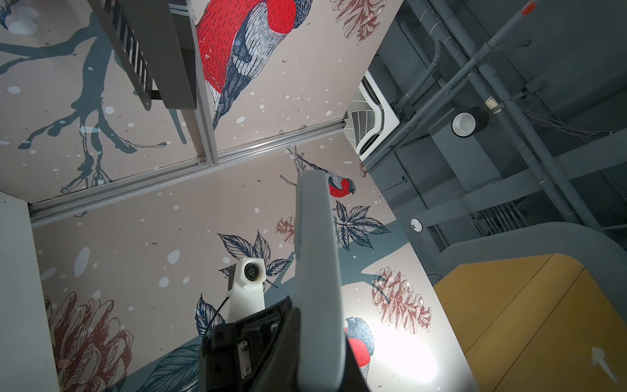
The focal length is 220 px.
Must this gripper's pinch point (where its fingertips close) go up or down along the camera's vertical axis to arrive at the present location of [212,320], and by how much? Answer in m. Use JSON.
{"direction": "down", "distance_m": 0.264}

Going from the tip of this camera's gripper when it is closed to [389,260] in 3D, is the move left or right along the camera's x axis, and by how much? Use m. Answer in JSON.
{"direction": "right", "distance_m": 0.265}

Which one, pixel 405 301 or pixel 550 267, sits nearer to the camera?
pixel 405 301

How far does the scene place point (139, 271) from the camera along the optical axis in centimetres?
57.2

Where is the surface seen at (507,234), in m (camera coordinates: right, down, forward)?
(1.363, 0.279, 1.536)

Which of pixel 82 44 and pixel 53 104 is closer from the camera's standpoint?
pixel 82 44

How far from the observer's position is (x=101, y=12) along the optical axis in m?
0.186

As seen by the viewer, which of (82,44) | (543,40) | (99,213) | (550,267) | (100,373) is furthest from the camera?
(543,40)

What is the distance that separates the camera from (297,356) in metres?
0.067

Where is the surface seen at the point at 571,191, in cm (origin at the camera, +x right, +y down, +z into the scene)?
(156.2, 0.2, 132.5)

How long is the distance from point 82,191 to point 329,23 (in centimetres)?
74.3

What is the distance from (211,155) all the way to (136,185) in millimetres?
224

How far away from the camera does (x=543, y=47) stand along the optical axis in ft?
5.707

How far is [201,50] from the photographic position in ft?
1.394

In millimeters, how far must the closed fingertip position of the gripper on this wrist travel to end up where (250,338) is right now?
147

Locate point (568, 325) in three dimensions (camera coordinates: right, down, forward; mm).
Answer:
(1189, 580, 1020)

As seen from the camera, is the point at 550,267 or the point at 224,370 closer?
the point at 224,370

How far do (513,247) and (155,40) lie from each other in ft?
6.759

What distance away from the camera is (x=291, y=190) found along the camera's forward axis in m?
0.764

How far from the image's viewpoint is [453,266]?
6.401 feet

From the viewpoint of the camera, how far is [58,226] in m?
0.564

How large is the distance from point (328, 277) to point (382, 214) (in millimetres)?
791

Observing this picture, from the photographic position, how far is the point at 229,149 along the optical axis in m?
0.734

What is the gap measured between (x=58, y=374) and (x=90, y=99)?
21.76 inches

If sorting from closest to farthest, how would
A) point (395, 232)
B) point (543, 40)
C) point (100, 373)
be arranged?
point (100, 373) → point (395, 232) → point (543, 40)

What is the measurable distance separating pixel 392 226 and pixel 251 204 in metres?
0.503

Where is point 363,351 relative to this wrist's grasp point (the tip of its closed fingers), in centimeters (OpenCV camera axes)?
(15.2, 39.1, 55.2)
